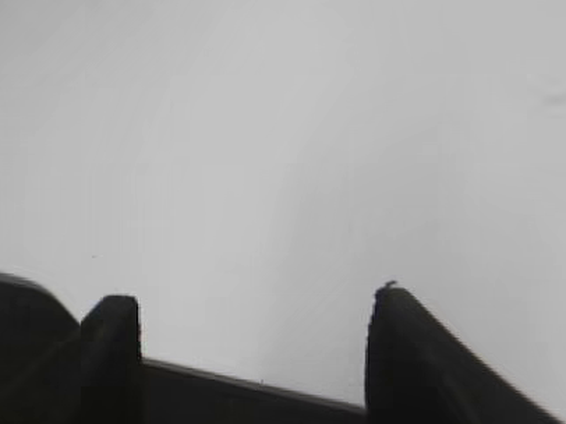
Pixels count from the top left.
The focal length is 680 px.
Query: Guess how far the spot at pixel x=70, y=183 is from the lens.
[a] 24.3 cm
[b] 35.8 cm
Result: b
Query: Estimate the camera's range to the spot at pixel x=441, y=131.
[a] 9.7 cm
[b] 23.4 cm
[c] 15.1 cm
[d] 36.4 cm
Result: d
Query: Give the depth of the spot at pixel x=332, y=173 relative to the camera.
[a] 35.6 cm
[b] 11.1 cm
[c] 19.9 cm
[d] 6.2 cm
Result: a
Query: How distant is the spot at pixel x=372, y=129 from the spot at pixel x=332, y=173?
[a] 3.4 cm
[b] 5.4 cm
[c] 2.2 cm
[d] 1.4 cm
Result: a
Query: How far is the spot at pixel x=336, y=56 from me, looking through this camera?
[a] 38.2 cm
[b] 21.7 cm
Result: a
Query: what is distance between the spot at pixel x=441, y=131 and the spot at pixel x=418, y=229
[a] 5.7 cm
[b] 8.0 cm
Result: a
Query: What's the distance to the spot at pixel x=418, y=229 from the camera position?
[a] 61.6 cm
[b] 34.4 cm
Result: b
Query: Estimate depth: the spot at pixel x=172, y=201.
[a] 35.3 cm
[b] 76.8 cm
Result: a
